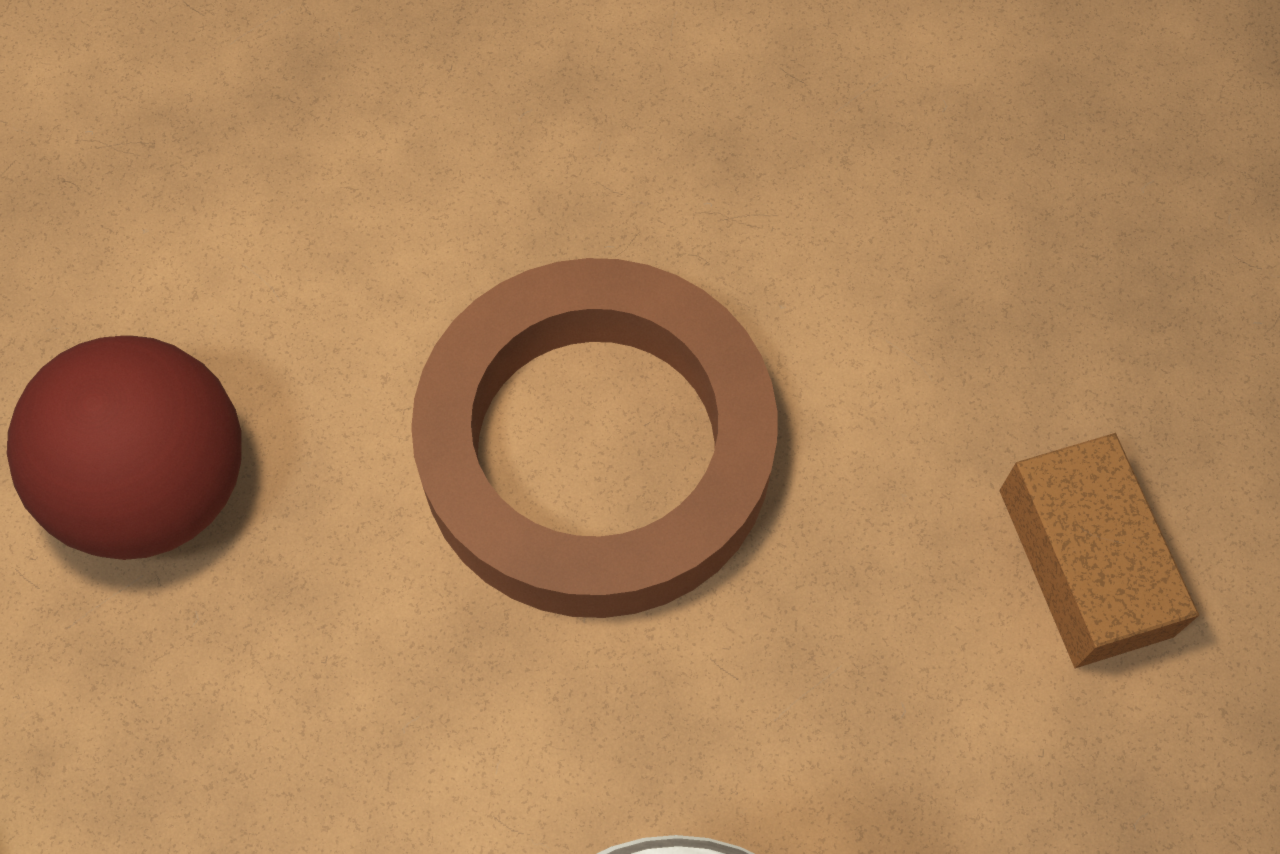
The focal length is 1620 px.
(1) The box less wide than 4 inches?
Options: No | Yes
Solution: Yes
(2) Judging by the image, how wide do you think the roll of tape is?
Options: 8 inches | 4 inches | 3 inches | 13 inches
Solution: 4 inches
